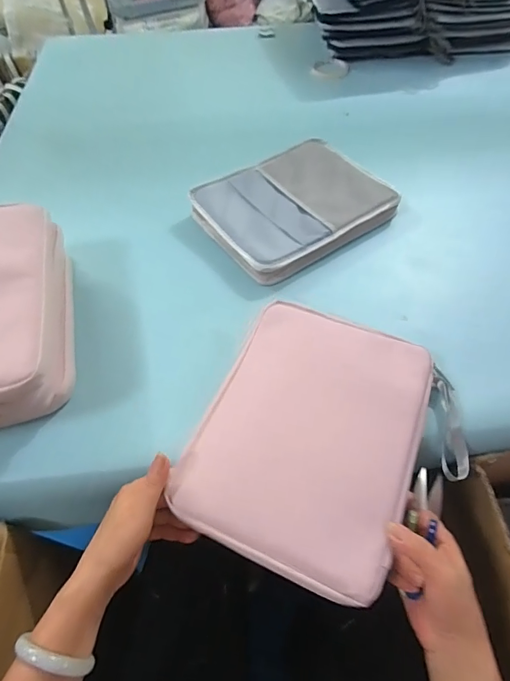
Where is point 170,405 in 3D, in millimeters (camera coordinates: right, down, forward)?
(-105, 81, 499)

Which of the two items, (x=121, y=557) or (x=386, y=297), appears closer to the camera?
(x=121, y=557)

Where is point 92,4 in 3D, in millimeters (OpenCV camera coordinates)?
(-609, -1256, 1501)

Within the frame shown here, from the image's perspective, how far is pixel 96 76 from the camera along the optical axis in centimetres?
95.3

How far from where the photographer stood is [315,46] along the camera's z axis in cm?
100.1

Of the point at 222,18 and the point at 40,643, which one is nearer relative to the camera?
the point at 40,643

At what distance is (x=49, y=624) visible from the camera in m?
0.330

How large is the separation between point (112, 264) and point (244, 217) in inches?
8.44

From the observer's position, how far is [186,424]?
0.492 metres

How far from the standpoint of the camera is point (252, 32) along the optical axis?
106.9 centimetres

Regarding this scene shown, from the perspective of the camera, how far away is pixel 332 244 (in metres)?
0.597

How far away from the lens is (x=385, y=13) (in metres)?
0.881

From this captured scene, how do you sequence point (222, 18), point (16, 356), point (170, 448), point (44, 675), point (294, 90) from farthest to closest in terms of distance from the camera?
point (222, 18) > point (294, 90) > point (170, 448) > point (16, 356) > point (44, 675)

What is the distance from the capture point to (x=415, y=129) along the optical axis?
812 mm

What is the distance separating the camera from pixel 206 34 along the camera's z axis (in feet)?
3.506

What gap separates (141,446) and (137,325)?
0.169 metres

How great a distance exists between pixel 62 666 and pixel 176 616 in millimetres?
241

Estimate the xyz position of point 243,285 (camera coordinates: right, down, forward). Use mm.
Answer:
(-17, -81, 589)

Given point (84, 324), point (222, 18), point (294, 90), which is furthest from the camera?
point (222, 18)

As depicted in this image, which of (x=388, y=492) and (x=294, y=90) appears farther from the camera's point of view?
(x=294, y=90)

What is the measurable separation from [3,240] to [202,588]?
0.518 meters

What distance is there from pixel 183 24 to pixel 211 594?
186.6 cm

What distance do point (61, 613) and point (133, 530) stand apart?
0.080 m
